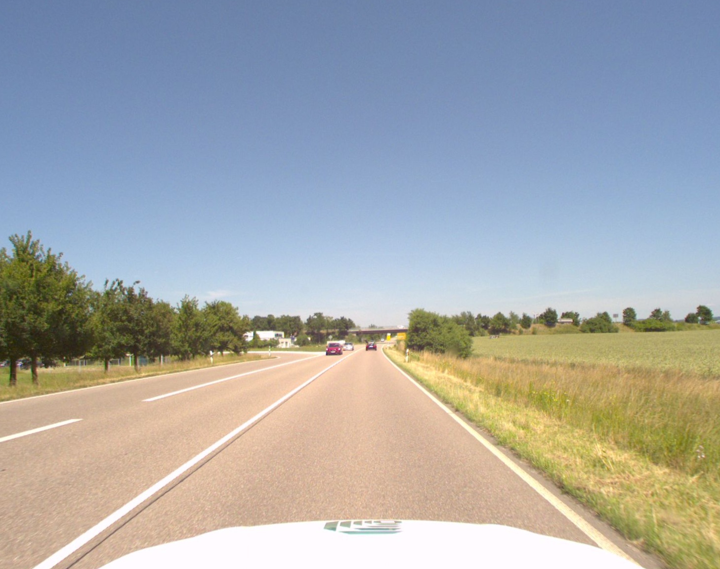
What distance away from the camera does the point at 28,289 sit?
21.4 meters

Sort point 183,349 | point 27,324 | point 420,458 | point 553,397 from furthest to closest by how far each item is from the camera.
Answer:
point 183,349 > point 27,324 > point 553,397 > point 420,458

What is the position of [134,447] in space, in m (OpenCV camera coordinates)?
(-3.34, 2.39, 6.84)

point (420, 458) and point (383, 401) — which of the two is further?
point (383, 401)

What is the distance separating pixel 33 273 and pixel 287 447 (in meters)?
20.2

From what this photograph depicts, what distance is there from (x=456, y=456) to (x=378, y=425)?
250 cm

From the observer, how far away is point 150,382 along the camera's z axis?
18.6m

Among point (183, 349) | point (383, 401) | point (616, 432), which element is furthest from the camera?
point (183, 349)

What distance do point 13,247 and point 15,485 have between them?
2200 centimetres

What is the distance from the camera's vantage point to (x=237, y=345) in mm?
53184

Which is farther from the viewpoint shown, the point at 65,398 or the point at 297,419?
the point at 65,398

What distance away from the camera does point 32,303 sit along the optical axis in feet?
68.5

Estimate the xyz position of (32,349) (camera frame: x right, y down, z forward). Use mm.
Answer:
(-15688, 3123, 22622)

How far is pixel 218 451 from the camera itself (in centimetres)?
656

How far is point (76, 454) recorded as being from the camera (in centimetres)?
646

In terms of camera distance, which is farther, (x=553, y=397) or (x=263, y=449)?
(x=553, y=397)

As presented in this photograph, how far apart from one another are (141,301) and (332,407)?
26.6 meters

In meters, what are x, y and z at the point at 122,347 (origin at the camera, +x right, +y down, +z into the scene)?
(-15.92, 4.27, 31.82)

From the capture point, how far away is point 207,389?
15.7 metres

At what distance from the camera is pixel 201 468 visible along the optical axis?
5594 mm

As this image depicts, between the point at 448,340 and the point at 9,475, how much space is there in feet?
160

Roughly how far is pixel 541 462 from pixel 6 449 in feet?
24.8

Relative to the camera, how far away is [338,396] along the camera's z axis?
13.1 m
